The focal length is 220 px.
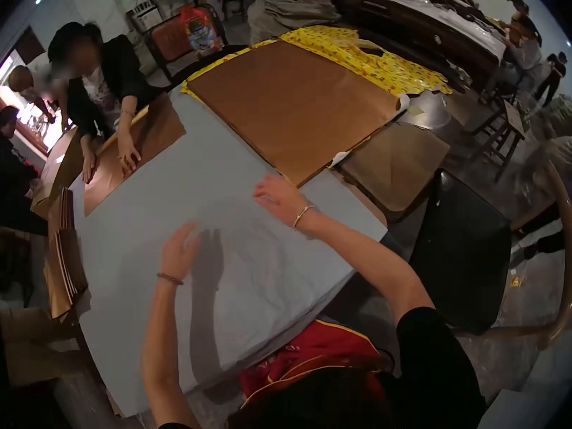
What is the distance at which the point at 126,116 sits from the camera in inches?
21.52

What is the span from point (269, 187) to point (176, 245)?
207mm

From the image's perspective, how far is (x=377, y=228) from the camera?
0.47m

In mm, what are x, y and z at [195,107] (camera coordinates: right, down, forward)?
(-316, -380, 662)

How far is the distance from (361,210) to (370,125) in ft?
0.90

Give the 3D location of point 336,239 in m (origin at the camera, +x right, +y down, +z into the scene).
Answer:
(0.083, 0.041, 0.354)

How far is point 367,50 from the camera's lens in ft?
4.03

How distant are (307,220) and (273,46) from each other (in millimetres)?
890

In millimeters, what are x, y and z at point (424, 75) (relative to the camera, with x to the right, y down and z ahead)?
(612, -613, 677)

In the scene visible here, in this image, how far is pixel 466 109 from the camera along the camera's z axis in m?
0.62

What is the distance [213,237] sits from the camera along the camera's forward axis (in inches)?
18.99

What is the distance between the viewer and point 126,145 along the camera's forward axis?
575mm

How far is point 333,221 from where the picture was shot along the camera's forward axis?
1.216ft

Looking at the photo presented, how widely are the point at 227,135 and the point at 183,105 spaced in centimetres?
29.6

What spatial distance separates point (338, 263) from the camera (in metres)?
0.44

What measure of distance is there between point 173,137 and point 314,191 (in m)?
0.50

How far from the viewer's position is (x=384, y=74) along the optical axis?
65.2 centimetres

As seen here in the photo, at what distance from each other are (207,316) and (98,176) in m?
0.73
